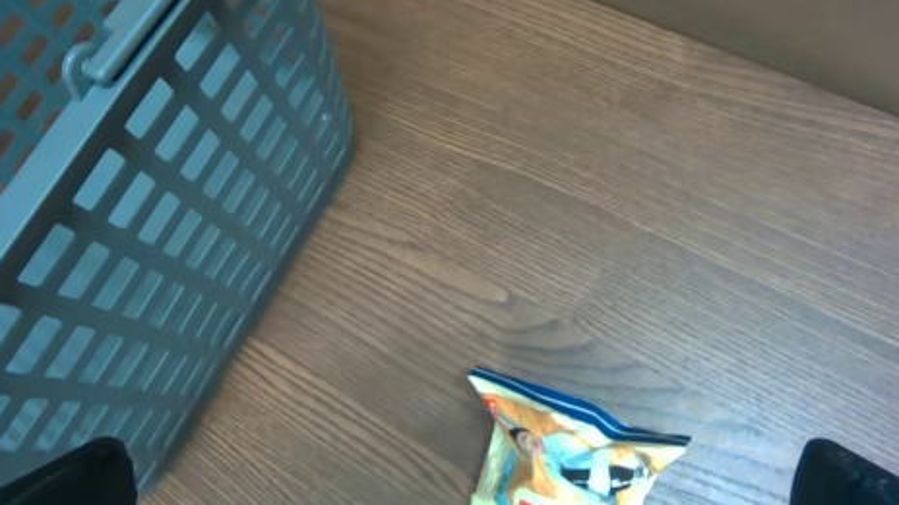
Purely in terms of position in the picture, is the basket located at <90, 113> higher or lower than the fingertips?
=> Higher.
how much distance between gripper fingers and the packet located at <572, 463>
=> About 28.0 centimeters.
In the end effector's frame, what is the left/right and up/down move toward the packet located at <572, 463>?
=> Right 6.9 centimeters; down 18.9 centimeters.
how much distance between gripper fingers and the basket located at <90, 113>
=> About 19.6 centimeters.
